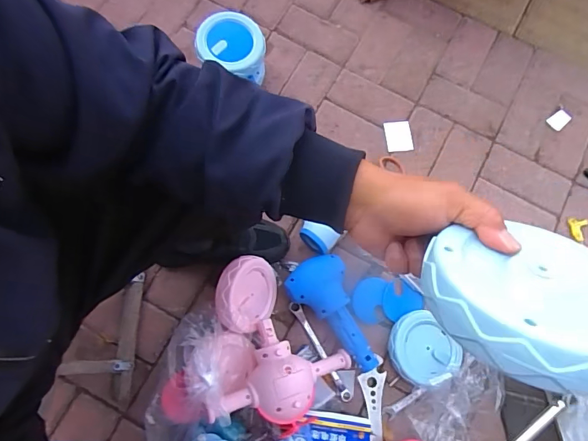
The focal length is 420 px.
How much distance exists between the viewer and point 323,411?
30.62 inches

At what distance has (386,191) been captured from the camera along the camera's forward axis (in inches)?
12.85

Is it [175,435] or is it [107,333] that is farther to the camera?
[107,333]

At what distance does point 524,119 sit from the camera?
3.223ft

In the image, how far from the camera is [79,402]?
0.804 metres

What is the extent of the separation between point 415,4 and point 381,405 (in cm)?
96.1

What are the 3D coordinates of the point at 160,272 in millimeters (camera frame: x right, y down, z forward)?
(-280, 110, 876)

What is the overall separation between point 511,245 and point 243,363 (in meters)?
0.585

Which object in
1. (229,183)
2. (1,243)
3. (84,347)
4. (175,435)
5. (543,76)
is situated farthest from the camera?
(543,76)

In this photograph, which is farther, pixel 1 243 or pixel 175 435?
pixel 175 435

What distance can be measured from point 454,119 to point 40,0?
885 millimetres

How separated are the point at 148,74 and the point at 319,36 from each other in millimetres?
792

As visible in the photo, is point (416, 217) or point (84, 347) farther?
point (84, 347)

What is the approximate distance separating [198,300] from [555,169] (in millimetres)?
846

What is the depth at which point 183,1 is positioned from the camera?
3.471ft

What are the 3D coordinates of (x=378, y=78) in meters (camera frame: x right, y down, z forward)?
(0.205, -0.344, 1.013)

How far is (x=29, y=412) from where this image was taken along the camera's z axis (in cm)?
47.7

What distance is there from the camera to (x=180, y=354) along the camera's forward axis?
2.322ft

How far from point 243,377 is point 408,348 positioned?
324 millimetres

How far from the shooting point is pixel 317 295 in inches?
31.81

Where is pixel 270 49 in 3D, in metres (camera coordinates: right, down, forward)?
(-0.057, -0.428, 1.039)

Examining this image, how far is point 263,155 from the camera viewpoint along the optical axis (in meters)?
0.335

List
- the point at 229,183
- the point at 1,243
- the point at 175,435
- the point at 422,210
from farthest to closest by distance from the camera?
the point at 175,435 → the point at 229,183 → the point at 422,210 → the point at 1,243
